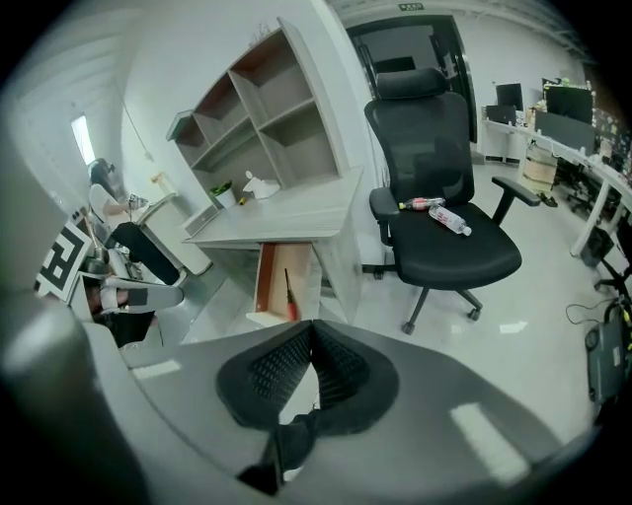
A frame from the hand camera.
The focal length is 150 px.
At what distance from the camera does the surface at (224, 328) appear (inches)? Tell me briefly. Its depth is about 39.3 inches.
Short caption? Office desk and black swivel chair
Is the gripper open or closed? It looks closed at the tips
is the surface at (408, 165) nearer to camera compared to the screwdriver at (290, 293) no
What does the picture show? A wide-angle view of an office with a desk and shelves, an open drawer, a black chair with two bottles on its seat, and a person sitting in the background.
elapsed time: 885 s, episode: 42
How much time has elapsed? The elapsed time is 885 s.
